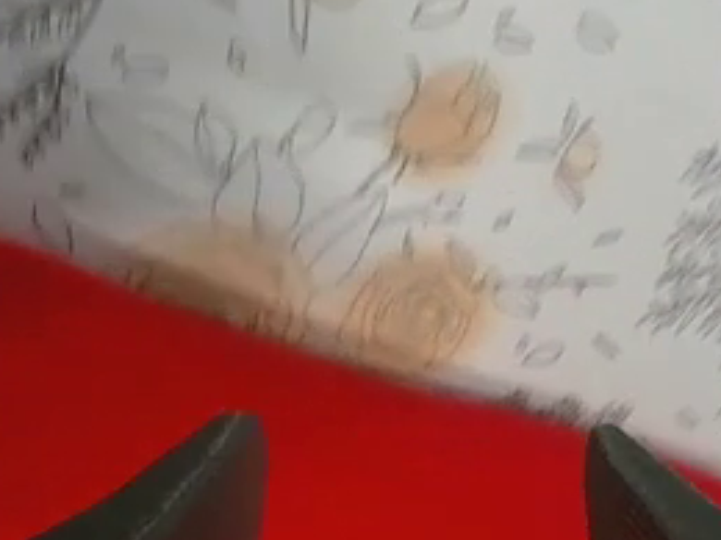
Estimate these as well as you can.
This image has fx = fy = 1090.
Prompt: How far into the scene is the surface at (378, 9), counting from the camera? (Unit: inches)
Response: 6.9

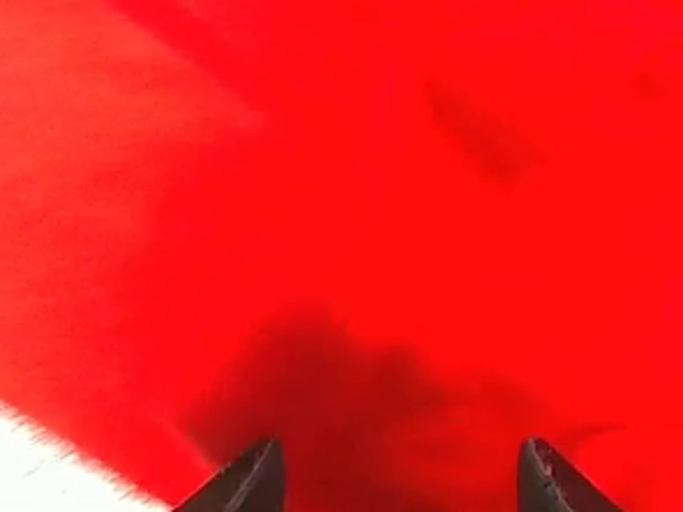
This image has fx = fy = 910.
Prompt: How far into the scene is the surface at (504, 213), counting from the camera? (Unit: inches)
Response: 6.3

